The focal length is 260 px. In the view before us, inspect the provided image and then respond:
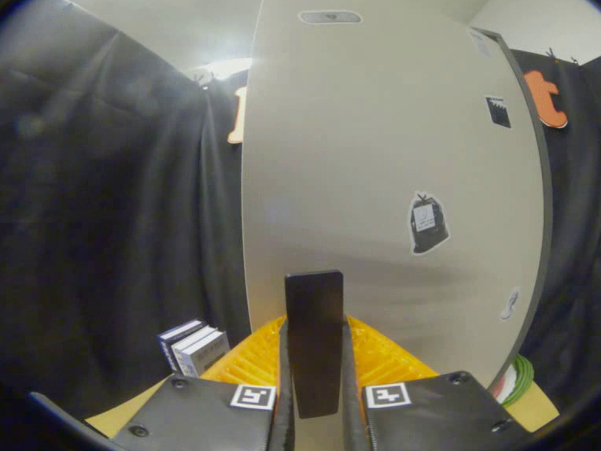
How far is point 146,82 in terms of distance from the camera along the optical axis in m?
0.695

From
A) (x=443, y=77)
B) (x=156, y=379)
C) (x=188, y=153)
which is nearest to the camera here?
(x=443, y=77)

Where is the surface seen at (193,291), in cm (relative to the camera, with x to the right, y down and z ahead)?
(-41.7, 29.4, 90.8)

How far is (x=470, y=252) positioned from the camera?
171 millimetres

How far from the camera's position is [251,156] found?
0.166 meters

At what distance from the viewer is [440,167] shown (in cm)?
16.9

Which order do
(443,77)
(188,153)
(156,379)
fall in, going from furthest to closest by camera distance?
(188,153) > (156,379) > (443,77)

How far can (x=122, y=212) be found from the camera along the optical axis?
0.677m

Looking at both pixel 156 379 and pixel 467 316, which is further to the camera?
pixel 156 379

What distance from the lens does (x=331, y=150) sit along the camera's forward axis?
16.9 centimetres

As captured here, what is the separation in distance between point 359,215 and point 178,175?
0.901 meters

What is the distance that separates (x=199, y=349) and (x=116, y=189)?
585 millimetres

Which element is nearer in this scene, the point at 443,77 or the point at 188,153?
the point at 443,77

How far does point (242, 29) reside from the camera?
1316mm

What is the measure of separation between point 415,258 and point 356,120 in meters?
0.123

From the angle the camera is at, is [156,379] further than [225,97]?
No

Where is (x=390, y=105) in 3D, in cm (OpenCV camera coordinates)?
(6.7, -10.4, 16.7)

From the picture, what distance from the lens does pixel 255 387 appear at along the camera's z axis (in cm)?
7.3

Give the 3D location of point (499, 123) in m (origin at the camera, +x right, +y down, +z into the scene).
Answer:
(0.177, -0.104, 0.162)

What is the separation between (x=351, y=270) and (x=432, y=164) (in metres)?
0.108

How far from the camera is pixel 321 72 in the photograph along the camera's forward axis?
0.166m

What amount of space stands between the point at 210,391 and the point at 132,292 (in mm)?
819

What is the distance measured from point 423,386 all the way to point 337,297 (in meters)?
0.084
